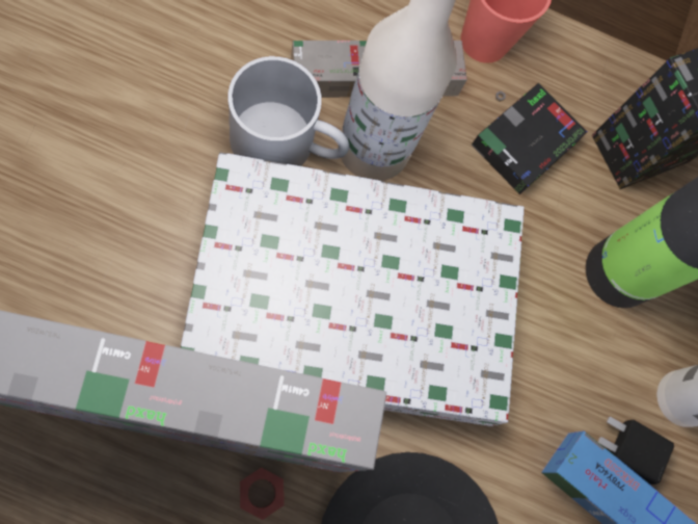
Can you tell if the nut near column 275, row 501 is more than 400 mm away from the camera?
yes

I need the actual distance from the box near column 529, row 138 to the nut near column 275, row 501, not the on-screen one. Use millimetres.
439

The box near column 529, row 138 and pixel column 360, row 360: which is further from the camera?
box near column 529, row 138

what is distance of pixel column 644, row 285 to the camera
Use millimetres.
722

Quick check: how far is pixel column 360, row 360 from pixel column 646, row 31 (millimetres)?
1450

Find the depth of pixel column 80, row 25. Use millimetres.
801

